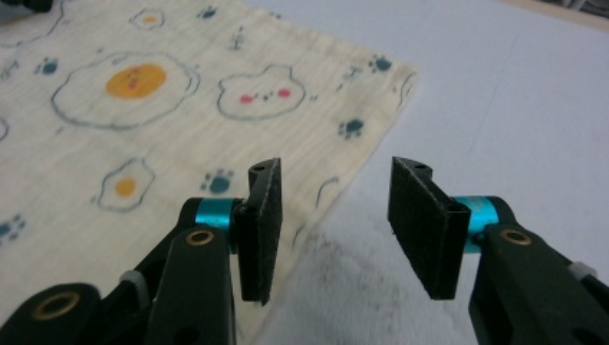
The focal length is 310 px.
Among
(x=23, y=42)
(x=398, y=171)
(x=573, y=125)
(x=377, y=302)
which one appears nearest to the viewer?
(x=398, y=171)

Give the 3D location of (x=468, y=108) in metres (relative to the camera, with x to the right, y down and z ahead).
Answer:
(0.105, -0.040, 0.198)

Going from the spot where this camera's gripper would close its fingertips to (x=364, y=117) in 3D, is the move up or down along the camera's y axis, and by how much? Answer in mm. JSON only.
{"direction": "up", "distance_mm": 40}

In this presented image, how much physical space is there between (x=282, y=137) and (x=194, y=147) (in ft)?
0.161

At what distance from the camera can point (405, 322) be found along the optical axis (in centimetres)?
12.4

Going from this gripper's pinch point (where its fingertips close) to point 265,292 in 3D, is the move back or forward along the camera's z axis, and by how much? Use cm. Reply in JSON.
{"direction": "back", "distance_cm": 3.4}

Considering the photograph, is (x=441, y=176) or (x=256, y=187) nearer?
(x=256, y=187)

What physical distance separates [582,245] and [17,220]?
0.265 metres

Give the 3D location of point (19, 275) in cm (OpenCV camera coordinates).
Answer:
(-12.0, 4.3, 13.1)

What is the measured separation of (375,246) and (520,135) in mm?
119

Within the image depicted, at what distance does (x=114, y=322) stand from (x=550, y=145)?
222 mm

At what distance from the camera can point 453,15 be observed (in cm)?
26.4

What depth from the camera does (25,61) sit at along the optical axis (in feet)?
0.703

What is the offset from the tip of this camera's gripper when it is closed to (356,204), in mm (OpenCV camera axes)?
(17, 10, 43)

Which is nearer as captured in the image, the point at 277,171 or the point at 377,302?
the point at 277,171

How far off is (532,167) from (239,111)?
0.170m

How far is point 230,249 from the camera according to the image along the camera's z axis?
0.077 meters

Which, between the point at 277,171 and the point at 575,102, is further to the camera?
the point at 575,102

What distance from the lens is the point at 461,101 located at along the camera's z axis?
20.1cm

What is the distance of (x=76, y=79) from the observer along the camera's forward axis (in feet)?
0.670

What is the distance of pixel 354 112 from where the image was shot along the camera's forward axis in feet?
0.632

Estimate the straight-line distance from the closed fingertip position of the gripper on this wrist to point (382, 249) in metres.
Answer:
0.049

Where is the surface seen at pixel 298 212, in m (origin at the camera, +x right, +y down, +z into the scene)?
(-0.003, 0.019, 0.152)

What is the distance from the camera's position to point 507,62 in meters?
0.227

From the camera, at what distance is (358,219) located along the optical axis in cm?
15.0

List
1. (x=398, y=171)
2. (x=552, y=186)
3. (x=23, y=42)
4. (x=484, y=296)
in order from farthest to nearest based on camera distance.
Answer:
(x=23, y=42)
(x=552, y=186)
(x=398, y=171)
(x=484, y=296)

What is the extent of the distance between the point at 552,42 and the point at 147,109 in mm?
303
